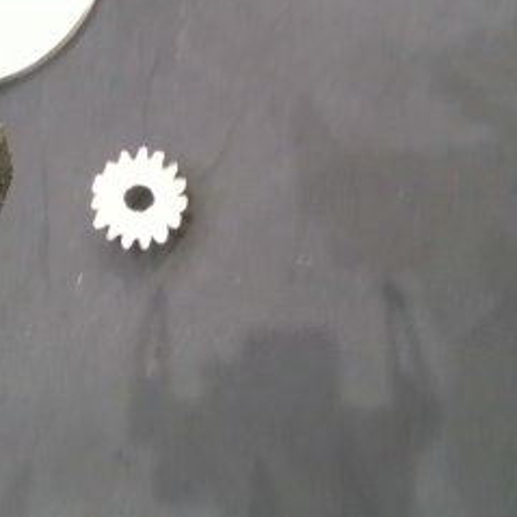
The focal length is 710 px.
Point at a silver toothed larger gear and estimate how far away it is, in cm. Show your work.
Pixel: (141, 187)
Edges: (140, 148), (140, 247)
Span in the image = 247 - 148 = 99 px
Real span ~ 4.3 cm
Depth = focal length * real span / span in the image = 710 * 4.3 / 99 = 30.8 cm
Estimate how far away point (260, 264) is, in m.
0.317
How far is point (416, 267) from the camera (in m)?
0.310
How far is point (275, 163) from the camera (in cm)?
32.5
